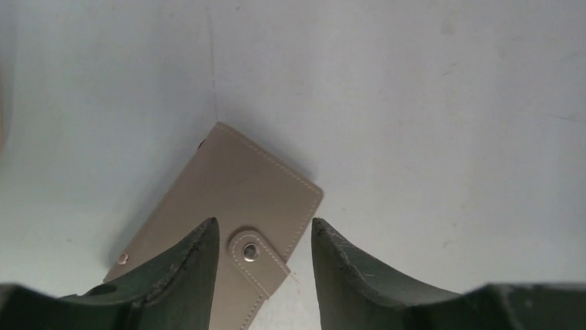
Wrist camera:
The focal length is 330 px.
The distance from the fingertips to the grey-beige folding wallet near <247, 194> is 38 mm.
